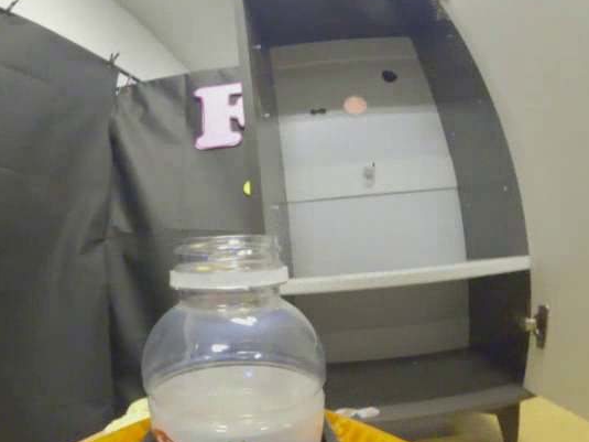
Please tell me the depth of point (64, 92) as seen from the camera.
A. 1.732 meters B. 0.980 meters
B. 0.980 meters
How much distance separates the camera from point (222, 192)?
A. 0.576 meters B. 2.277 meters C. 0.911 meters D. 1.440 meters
C. 0.911 meters
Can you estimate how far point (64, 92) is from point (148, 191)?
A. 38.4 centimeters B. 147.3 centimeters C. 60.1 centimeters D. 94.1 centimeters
C. 60.1 centimeters
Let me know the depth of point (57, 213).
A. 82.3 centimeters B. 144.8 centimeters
A. 82.3 centimeters
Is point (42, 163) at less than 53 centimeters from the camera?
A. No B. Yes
A. No
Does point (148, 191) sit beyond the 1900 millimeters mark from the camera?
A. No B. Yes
A. No
